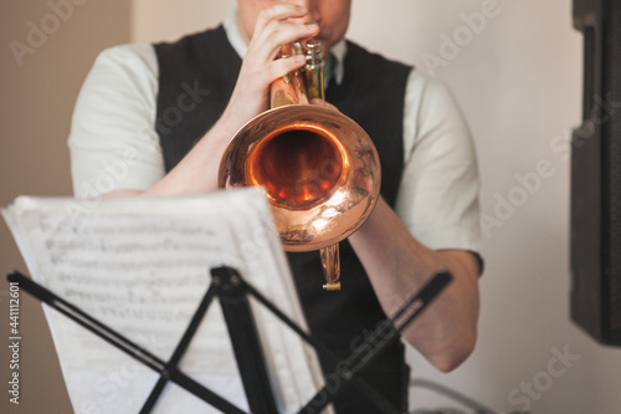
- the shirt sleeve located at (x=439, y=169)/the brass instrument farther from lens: The shirt sleeve.
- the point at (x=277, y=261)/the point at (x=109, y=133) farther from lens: The point at (x=109, y=133).
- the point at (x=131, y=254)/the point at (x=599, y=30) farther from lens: The point at (x=599, y=30).
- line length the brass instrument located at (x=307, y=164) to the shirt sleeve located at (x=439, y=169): 230 mm.
